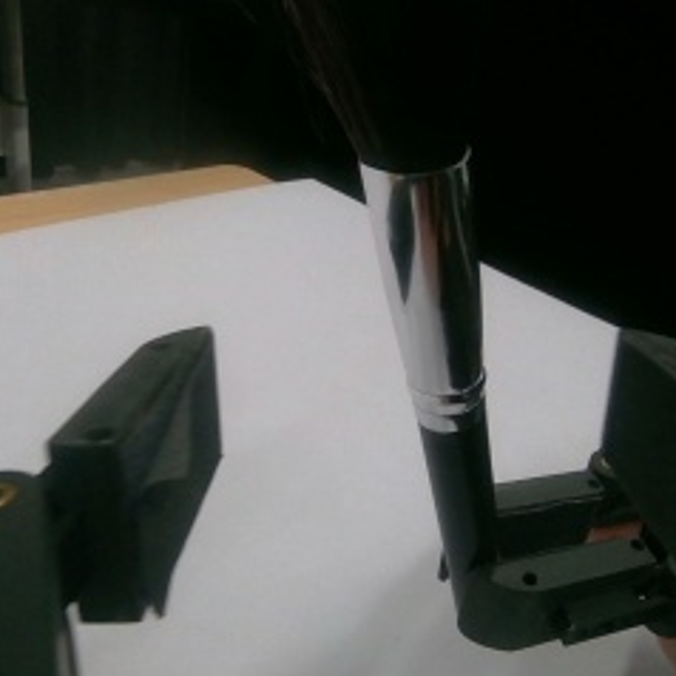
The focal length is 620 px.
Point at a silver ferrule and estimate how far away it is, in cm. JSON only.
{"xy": [418, 203], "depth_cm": 7.2}
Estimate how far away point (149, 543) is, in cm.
7.2
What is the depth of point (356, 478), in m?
0.29
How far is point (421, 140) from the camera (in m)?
0.07
